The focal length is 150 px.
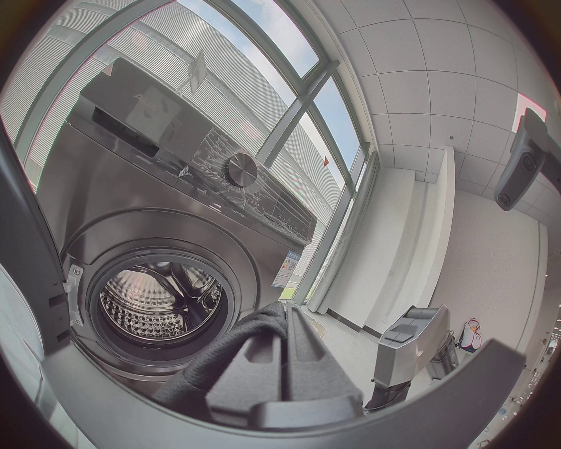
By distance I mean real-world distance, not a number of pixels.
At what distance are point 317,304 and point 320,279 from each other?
37.0cm

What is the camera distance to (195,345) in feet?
1.012

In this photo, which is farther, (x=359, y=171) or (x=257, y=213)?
(x=359, y=171)

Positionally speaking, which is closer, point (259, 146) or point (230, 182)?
point (230, 182)

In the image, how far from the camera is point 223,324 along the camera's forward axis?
1.095 feet

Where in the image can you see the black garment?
(228,357)

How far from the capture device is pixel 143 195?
17.1 cm

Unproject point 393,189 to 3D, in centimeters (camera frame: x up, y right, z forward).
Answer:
(61.6, 202.0, 230.7)

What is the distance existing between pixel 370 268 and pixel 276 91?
2.548 meters

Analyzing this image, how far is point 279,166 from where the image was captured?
125.9 centimetres

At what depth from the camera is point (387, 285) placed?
2039 millimetres

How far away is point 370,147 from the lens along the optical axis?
233.4 cm

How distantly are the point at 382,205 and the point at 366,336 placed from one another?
6.906ft

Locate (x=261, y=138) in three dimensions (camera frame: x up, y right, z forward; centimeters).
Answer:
(69.0, -15.6, 112.7)

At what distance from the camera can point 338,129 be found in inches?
67.64

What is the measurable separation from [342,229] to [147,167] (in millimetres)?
2359

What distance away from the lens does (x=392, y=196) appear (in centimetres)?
227.6
